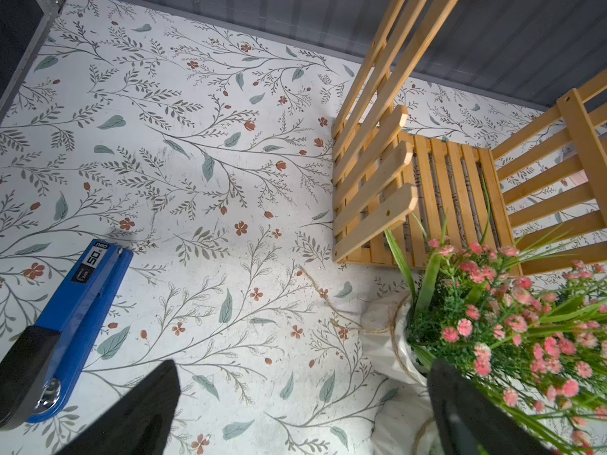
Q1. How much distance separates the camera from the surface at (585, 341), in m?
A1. 0.187 meters

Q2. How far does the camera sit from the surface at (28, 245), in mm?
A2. 262 millimeters

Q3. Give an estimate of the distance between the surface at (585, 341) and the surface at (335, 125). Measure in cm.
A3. 34.4 centimeters

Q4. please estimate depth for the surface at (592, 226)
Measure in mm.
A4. 310 millimeters

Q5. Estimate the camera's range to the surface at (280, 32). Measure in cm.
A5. 47.6 centimeters

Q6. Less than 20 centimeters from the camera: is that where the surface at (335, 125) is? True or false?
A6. false

